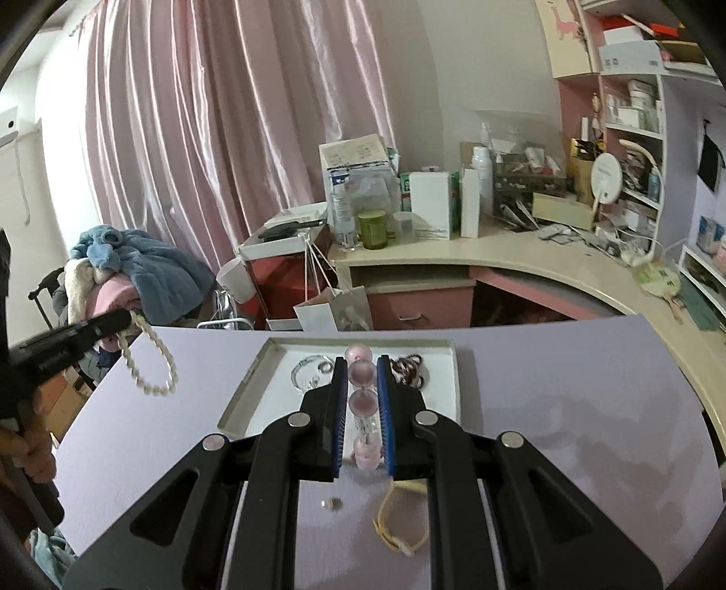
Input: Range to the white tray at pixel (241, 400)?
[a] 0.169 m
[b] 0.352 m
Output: b
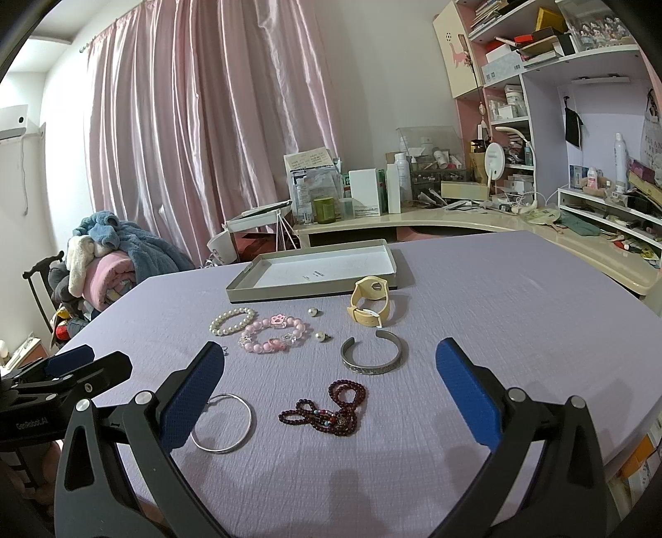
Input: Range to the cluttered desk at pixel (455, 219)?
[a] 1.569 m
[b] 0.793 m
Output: b
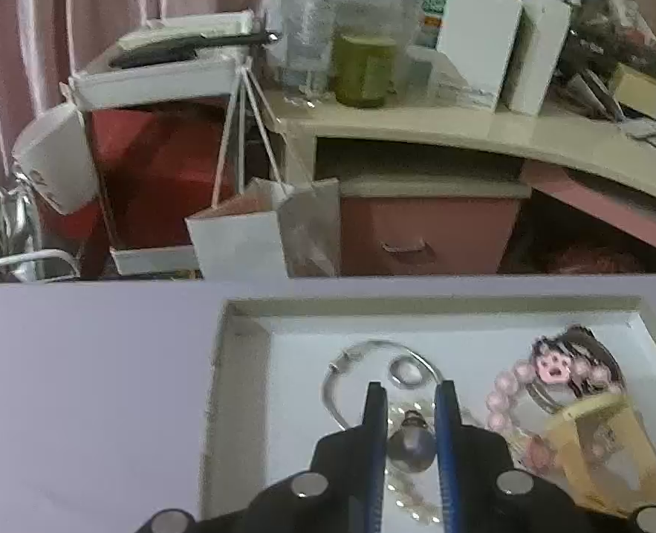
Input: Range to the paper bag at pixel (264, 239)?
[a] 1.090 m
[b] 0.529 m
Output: b
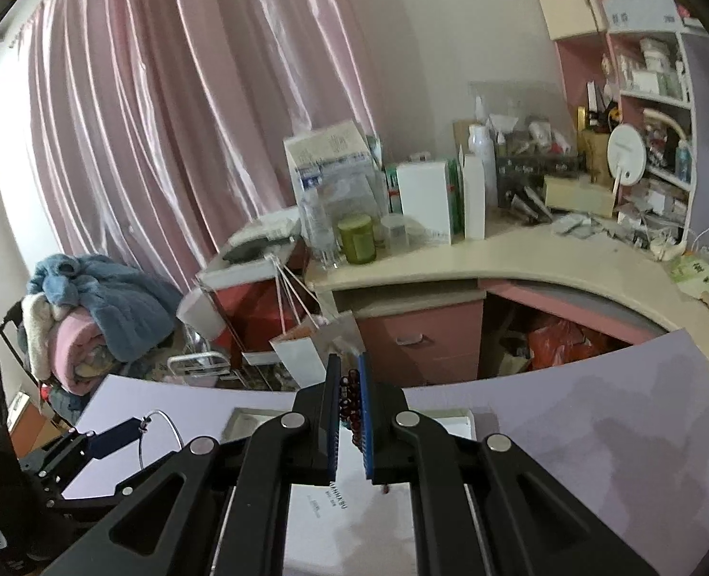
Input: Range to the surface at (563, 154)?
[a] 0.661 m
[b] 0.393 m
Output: a
